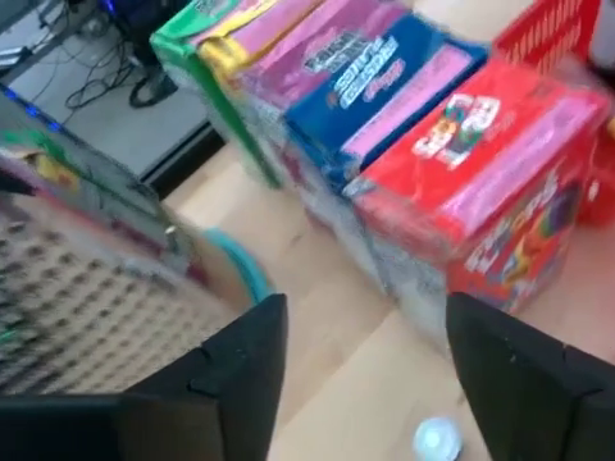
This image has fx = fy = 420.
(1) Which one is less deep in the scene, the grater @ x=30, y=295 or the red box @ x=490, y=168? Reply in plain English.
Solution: That would be the red box.
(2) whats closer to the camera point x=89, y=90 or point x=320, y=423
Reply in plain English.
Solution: Point x=320, y=423, by the look of it.
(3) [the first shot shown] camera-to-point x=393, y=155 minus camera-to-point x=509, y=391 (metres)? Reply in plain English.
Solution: That's about 0.059 metres.
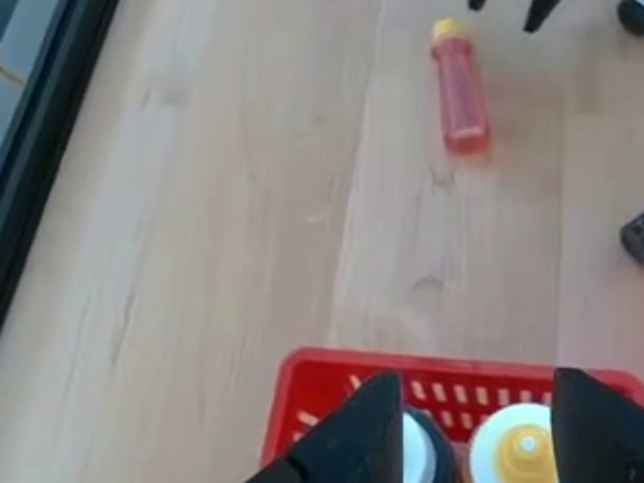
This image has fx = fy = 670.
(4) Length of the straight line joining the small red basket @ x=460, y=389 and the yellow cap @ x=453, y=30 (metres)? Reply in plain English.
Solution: Roughly 0.184 metres.
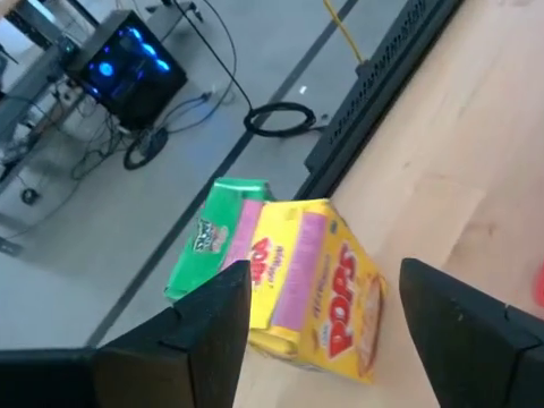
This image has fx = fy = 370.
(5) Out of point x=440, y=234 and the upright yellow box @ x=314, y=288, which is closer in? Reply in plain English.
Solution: the upright yellow box @ x=314, y=288
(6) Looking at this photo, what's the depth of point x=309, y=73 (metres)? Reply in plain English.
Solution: Somewhere near 1.817 metres.
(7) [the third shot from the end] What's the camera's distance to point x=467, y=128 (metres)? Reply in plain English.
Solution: Roughly 0.127 metres from the viewpoint.
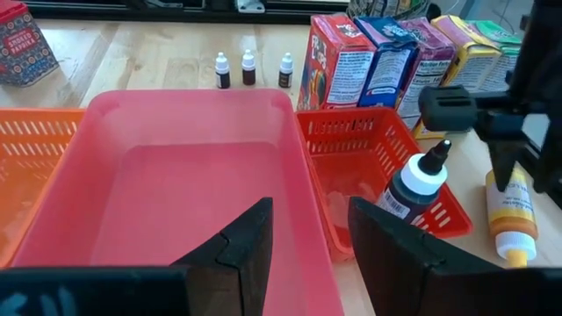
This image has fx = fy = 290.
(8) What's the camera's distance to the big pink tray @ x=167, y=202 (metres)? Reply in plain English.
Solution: Its depth is about 0.272 metres.
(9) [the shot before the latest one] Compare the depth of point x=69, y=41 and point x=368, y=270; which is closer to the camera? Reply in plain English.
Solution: Point x=368, y=270 is in front.
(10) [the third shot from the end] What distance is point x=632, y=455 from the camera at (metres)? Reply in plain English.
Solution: It's 0.069 metres away.
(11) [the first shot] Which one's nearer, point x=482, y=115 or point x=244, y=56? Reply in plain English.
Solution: The closer one is point x=482, y=115.
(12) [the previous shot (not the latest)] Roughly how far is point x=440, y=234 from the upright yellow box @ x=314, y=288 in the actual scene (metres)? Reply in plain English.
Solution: I get 0.142 metres.
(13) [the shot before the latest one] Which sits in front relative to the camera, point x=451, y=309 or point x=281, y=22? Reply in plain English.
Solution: Should be point x=451, y=309.
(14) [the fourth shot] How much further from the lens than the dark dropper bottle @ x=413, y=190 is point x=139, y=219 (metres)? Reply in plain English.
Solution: 0.057 metres farther.
